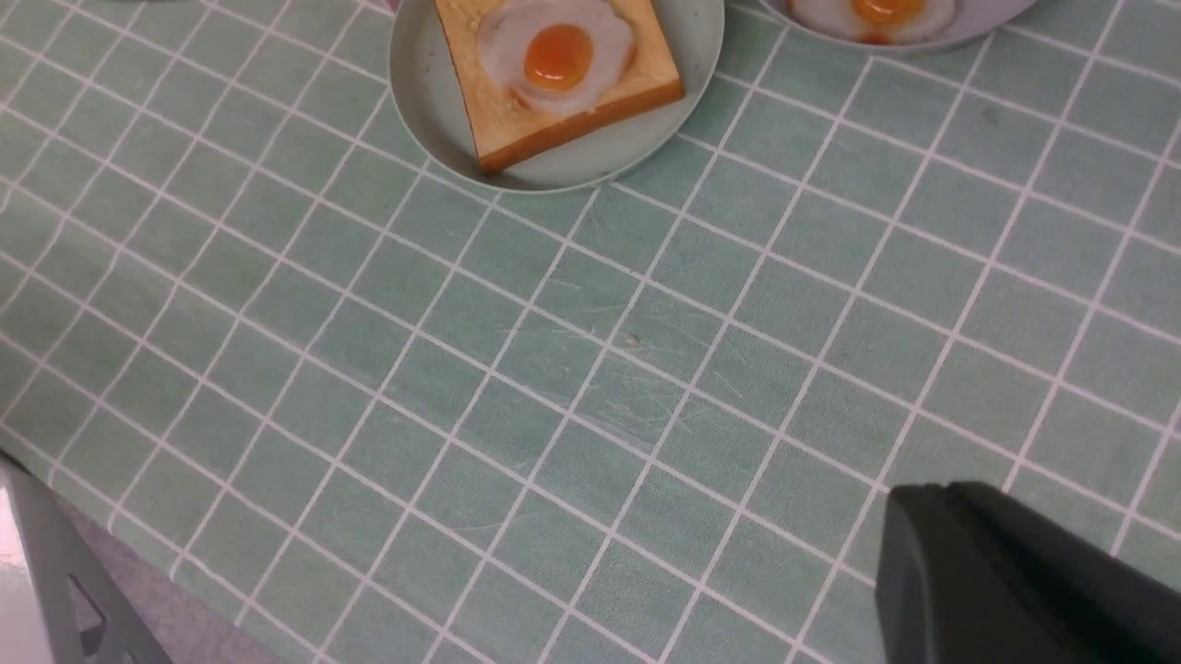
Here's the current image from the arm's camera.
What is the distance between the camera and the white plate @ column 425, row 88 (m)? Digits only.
0.489
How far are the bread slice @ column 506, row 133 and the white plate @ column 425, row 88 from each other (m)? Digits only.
0.072
